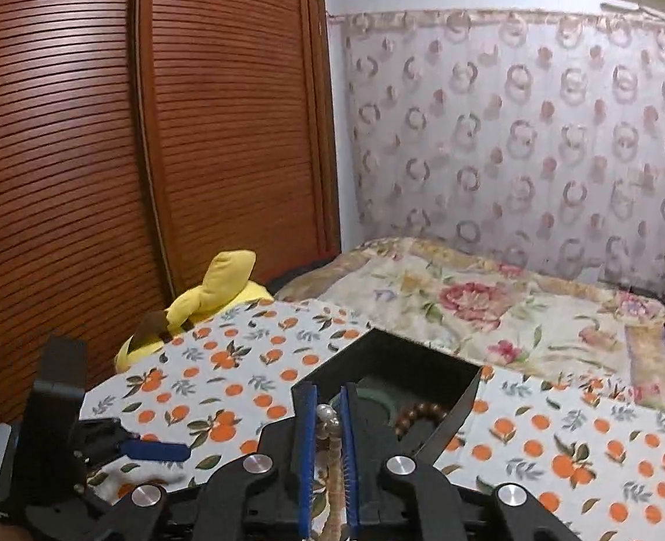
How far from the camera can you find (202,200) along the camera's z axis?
989mm

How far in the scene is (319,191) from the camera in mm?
1464

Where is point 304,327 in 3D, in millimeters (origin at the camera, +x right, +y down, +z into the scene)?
(-40, 81, 504)

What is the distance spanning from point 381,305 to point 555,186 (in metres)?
1.376

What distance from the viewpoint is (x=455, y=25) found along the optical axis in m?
1.670

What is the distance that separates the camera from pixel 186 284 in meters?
0.980

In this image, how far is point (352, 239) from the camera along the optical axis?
8.377 feet

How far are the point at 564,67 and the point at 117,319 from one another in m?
2.305

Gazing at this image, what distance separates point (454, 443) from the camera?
0.954ft

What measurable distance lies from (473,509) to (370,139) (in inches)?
94.27

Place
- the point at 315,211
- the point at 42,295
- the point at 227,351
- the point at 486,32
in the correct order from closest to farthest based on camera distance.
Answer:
1. the point at 227,351
2. the point at 42,295
3. the point at 315,211
4. the point at 486,32

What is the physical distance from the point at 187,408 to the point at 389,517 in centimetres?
35.7

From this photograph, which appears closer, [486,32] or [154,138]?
[154,138]

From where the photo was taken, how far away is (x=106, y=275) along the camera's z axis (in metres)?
0.800

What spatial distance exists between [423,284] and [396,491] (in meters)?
1.240

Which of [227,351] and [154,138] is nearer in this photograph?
[227,351]

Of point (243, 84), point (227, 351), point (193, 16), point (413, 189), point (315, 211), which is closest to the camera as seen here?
point (227, 351)

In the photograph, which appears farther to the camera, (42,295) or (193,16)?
(193,16)

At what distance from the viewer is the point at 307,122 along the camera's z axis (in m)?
1.327

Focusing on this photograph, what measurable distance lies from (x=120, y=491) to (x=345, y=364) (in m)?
0.261

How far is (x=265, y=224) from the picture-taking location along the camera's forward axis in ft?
4.045

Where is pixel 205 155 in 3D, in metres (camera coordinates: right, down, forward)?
(-0.368, -0.341, 0.968)

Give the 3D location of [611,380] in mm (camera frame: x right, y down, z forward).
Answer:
(589, 211, 557)
